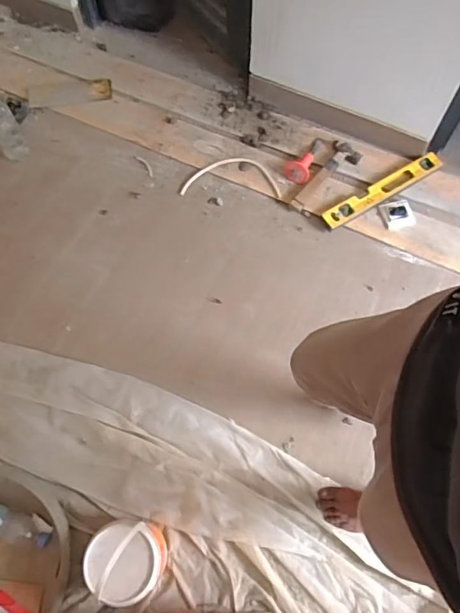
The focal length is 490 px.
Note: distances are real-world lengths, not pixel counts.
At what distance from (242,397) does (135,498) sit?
1.179ft

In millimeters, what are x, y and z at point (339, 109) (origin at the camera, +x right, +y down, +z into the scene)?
(357, -640, 1594)

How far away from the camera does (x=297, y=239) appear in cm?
148.6

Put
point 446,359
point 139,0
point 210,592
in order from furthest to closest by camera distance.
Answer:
point 139,0
point 210,592
point 446,359

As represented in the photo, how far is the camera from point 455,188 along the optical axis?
153.7cm

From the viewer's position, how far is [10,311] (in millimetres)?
1385

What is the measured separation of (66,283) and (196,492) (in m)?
0.693

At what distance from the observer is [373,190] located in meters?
1.513

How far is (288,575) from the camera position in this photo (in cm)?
113.1

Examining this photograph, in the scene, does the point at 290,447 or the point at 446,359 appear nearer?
the point at 446,359

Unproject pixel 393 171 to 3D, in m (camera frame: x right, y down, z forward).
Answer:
(0.515, -0.426, 1.546)

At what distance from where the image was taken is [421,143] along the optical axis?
1559 mm

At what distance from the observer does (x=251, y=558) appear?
45.17 inches

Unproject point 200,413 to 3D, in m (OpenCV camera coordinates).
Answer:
(-0.077, 0.278, 1.278)

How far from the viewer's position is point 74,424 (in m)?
1.262

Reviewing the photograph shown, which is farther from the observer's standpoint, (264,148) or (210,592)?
(264,148)

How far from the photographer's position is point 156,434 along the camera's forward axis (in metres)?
1.241

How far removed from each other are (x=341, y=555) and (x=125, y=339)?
765mm

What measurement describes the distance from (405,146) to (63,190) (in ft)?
3.601

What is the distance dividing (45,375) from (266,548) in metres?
0.712

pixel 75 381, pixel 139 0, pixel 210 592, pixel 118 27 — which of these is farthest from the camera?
pixel 118 27

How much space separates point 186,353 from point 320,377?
2.174 ft

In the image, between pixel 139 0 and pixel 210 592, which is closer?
pixel 210 592
